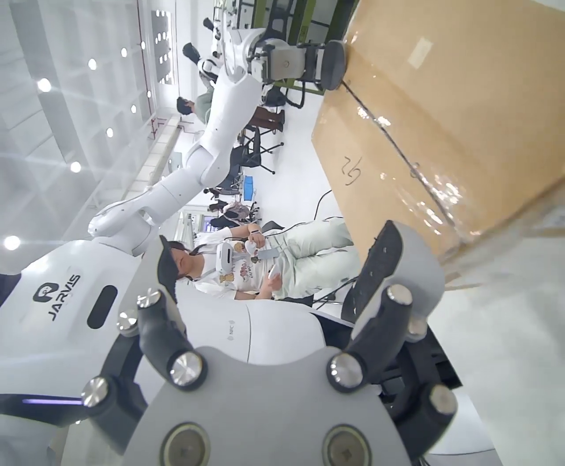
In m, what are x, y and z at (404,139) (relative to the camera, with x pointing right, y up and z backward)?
(0.115, 0.077, -0.184)

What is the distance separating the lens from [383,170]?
0.212 meters

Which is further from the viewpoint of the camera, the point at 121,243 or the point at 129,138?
the point at 129,138

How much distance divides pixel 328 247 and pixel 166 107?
6.790 meters

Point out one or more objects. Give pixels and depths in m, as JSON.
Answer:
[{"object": "box", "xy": [442, 110], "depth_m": 0.146}]

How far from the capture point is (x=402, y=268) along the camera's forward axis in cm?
7.6

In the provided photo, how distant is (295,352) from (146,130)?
7.108m

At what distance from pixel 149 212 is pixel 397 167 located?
0.553 metres

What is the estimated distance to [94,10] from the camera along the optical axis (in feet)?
11.720

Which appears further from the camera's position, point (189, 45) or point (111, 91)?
point (111, 91)

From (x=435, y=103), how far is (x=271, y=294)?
1.039m

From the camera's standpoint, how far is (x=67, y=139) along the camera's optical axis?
3.651 meters

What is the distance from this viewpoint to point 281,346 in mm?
438

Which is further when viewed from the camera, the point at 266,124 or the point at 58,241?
the point at 58,241

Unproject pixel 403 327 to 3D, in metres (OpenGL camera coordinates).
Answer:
(0.041, -0.033, -0.065)

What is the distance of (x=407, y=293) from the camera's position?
7.0 centimetres

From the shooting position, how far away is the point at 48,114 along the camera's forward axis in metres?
3.234

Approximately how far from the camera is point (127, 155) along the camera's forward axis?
5.278m
